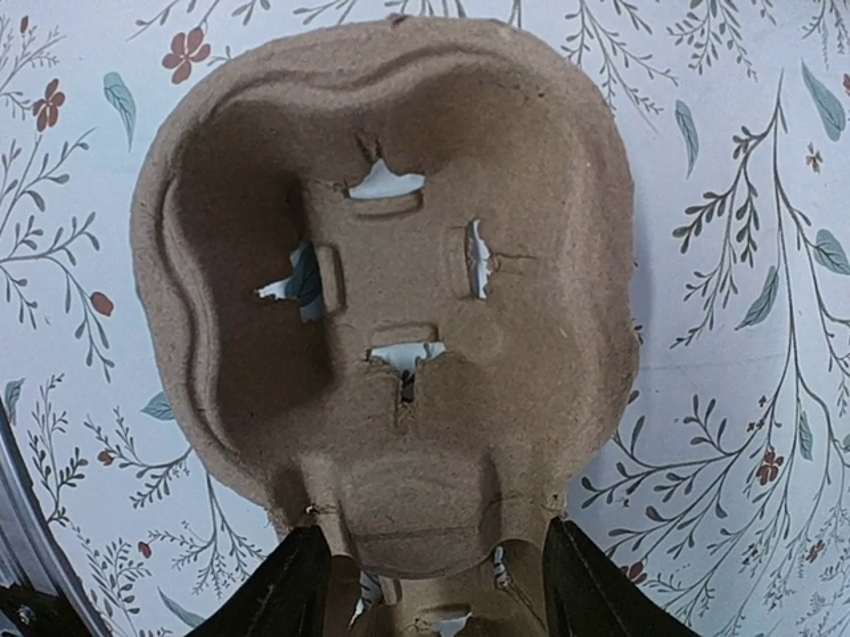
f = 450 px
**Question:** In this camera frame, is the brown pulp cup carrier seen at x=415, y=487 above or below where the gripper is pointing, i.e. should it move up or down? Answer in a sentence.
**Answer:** Shift up.

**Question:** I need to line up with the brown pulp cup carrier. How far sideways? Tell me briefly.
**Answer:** 4 mm left or so.

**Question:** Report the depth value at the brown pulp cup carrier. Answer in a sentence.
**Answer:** It's 89 mm away.

